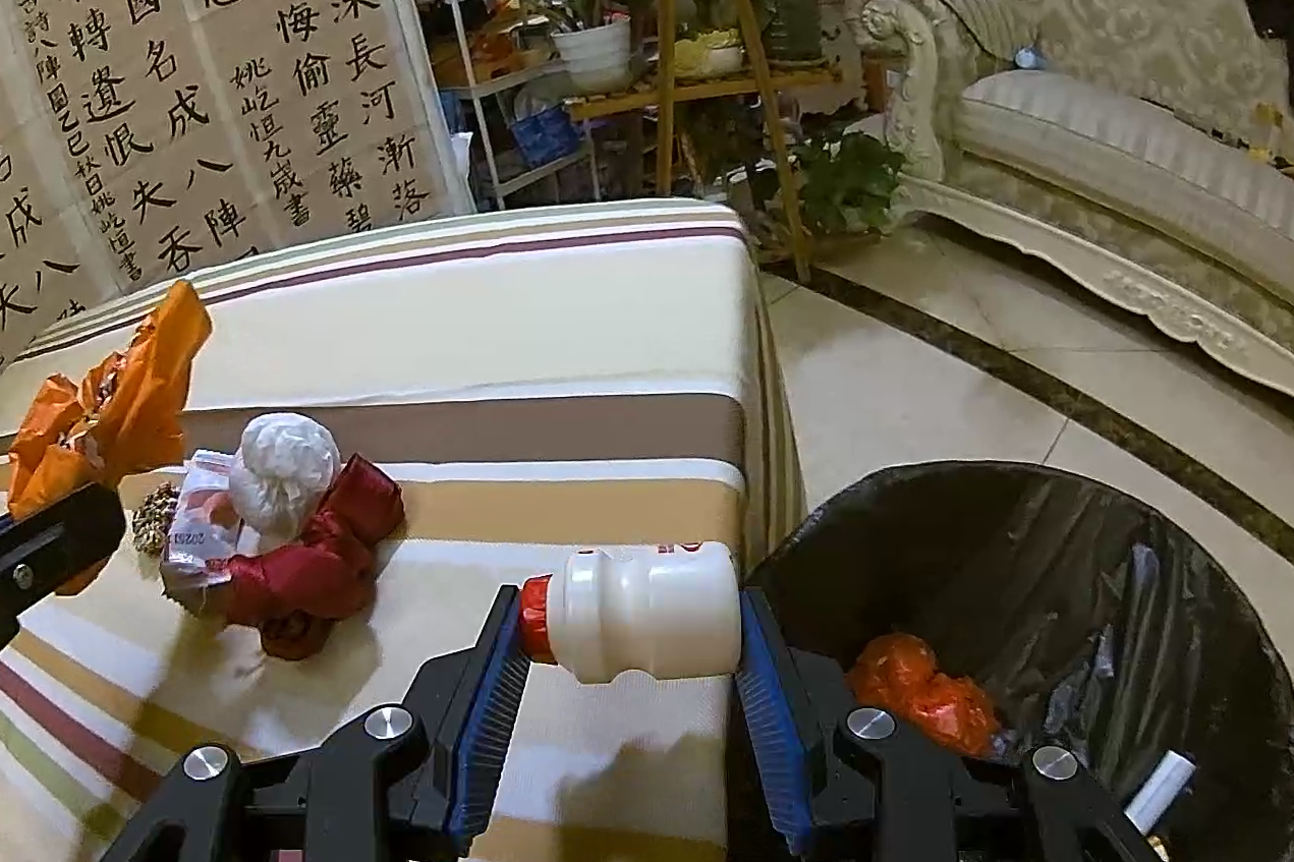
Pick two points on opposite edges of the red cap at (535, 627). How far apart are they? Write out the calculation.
Actual size ≈ 1.6 cm
Edge pixels: (533, 577), (538, 662)
Apparent size = sqrt((538 - 533)^2 + (662 - 577)^2) = 85 px
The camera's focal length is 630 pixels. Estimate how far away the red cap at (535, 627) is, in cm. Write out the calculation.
Distance from the camera = focal length * actual size / apparent size = 630 * 1.6 / 85 = 11.9 cm
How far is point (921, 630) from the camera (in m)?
0.28
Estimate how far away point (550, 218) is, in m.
0.34
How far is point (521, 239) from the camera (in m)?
0.32
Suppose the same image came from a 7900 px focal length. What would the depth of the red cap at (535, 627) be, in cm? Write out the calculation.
Distance from the camera = focal length * actual size / apparent size = 7900 * 1.6 / 85 = 148.7 cm
